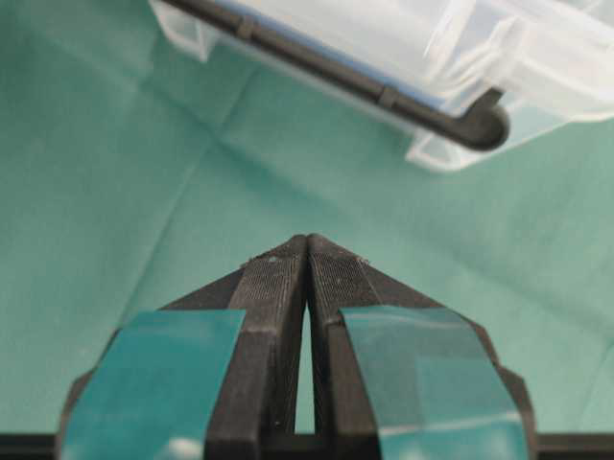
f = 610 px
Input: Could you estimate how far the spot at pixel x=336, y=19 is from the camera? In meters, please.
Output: It's roughly 0.177 m from the lens.
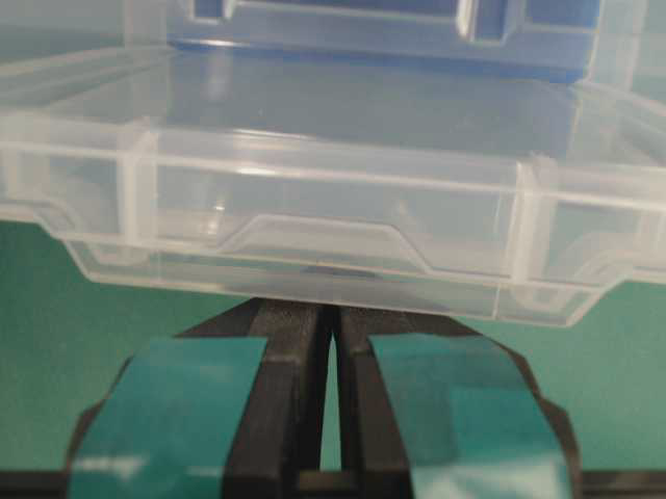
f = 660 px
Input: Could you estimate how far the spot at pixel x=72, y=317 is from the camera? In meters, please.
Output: It's roughly 0.306 m from the lens.
